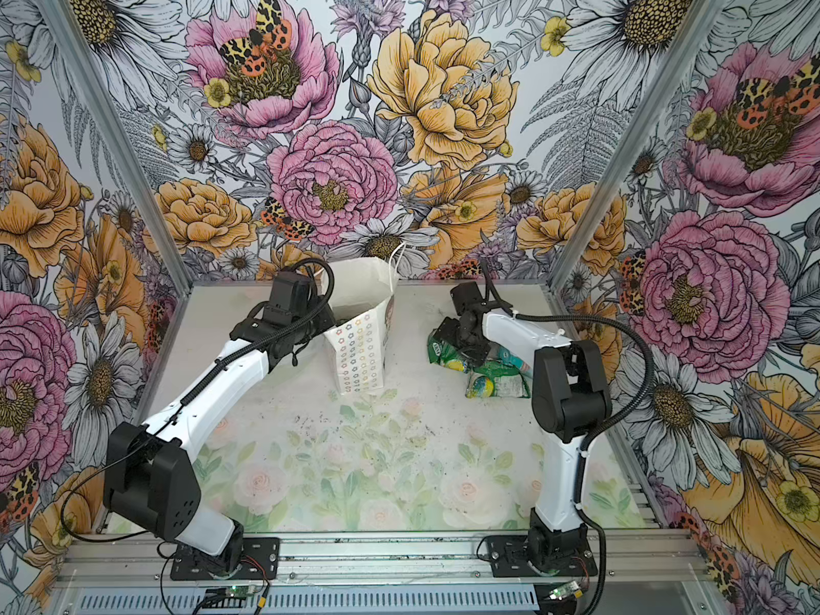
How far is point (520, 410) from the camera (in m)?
0.960
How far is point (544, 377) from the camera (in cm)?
57.2
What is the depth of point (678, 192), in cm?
81.1
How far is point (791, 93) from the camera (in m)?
0.600
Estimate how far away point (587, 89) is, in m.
0.850
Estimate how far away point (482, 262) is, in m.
1.227
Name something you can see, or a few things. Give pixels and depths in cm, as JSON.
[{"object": "aluminium front rail", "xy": [322, 573], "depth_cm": 74.7}]
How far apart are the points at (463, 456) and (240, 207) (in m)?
0.855
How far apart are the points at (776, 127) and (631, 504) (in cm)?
73.4
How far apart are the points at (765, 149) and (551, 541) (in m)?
0.736
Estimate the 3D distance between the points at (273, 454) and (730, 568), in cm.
89.8
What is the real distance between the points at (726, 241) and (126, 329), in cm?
127.3
